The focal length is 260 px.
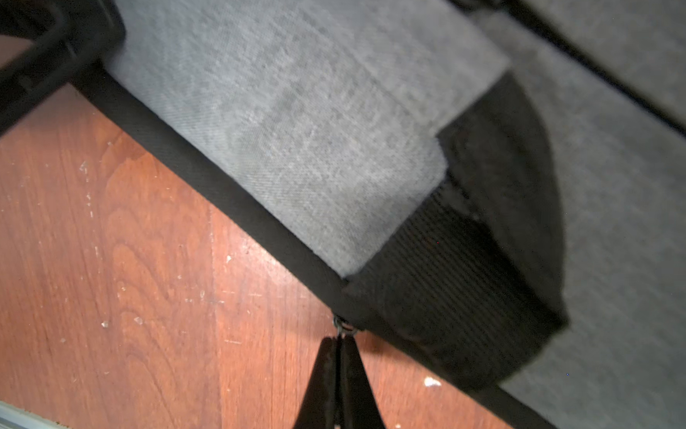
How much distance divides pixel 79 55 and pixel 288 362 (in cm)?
13.1

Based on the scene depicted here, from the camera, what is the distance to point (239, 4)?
73mm

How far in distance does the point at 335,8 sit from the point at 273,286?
0.321 feet

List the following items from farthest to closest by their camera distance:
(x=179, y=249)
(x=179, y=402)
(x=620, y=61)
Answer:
(x=179, y=402) > (x=179, y=249) > (x=620, y=61)

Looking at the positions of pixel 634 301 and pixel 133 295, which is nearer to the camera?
pixel 634 301

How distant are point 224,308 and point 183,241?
0.035 metres

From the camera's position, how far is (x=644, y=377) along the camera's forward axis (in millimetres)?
79

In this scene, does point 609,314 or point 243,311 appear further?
point 243,311

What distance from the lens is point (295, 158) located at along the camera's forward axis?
8.2 cm

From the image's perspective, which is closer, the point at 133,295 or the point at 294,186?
the point at 294,186

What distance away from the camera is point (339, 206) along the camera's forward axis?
83mm

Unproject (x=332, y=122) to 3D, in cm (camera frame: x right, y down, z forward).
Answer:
(-0.3, -2.5, 7.4)

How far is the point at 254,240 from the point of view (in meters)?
0.101

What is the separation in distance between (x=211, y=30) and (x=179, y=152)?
4.2 centimetres

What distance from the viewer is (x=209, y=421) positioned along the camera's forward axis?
0.147 metres

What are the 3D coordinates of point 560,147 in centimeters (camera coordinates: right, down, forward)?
(5.8, -1.7, 6.8)

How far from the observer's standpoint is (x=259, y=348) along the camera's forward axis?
127mm

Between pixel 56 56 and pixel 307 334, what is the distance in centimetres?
12.3

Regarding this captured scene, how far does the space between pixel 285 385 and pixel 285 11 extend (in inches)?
5.61

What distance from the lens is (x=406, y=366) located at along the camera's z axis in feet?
0.361

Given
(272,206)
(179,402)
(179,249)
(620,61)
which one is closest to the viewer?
(620,61)

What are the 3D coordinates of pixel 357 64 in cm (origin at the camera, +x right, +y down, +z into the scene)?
(0.4, -3.7, 6.8)

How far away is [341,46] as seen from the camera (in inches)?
2.66
